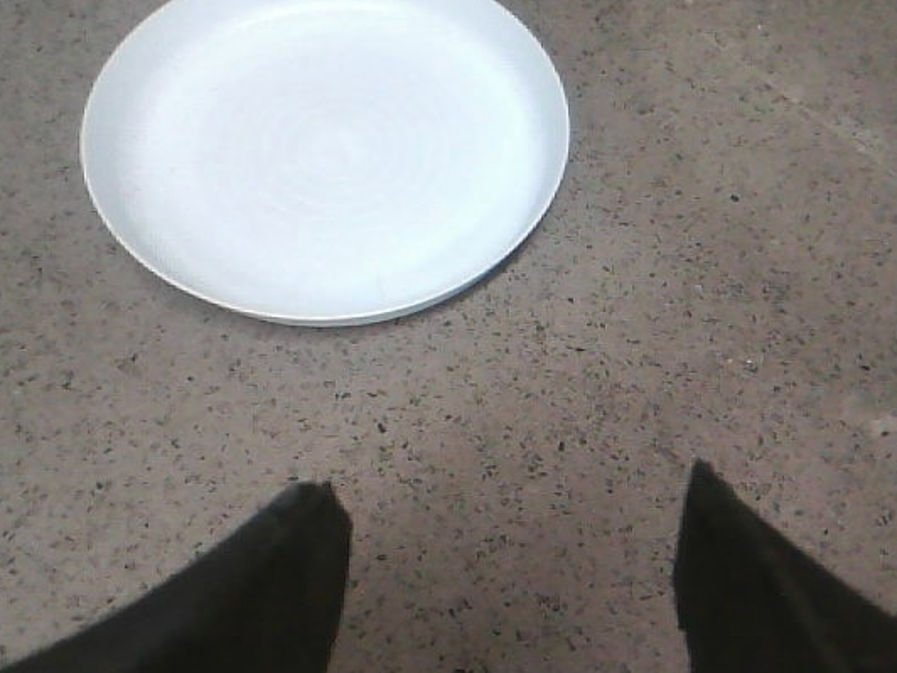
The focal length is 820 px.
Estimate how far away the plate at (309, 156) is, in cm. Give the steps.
Real size: about 18.1 cm
Opposite edges: (81, 156), (567, 156)
Size in the image = 567 - 81 = 486 px
Depth = focal length * real size / size in the image = 820 * 18.1 / 486 = 30.5 cm
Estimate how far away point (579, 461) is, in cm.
28.2
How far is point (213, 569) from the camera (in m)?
0.090
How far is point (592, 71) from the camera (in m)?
0.370
